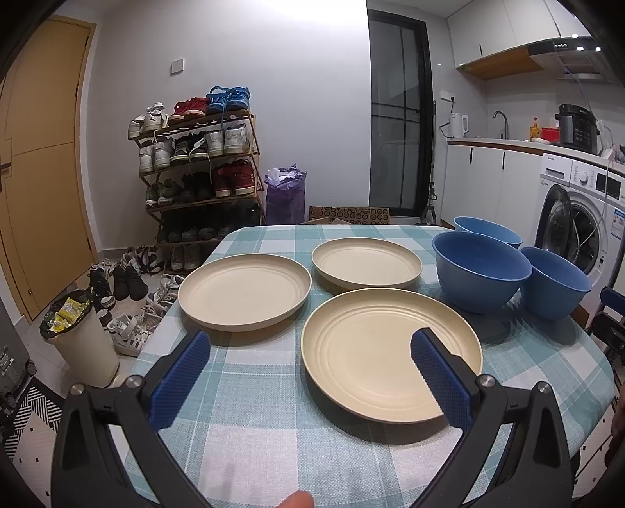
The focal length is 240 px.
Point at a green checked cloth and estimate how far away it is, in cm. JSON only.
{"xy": [254, 434], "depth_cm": 15.9}
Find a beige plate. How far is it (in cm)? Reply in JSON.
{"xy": [356, 337], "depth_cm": 25.9}
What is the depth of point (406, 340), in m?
0.252
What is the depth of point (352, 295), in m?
0.308
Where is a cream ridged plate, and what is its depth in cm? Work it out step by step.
Pixel: (352, 263)
Opposite edges: (314, 264), (421, 261)
Size in pixels = √((421 − 314)² + (264 − 261)²) = 107 px
Actual size ≈ 19.5 cm
Distance = focal length × actual size / size in pixels = 240 × 19.5 / 107 = 43.7 cm
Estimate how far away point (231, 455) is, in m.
0.137
